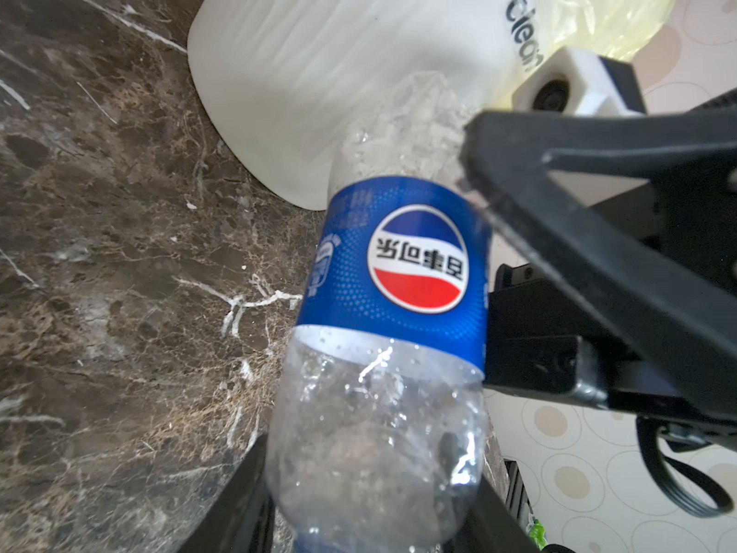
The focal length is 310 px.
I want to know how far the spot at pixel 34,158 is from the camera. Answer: Around 6.2 in.
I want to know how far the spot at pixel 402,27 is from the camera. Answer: Around 7.5 in.
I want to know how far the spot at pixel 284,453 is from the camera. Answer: Around 2.6 in.
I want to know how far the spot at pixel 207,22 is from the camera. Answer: Around 9.7 in.
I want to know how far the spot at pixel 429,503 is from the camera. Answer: Around 2.5 in.
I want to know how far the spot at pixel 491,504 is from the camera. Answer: Around 2.7 in.
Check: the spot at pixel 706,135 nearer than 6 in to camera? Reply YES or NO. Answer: YES.
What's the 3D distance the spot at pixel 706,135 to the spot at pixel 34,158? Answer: Around 10.6 in.
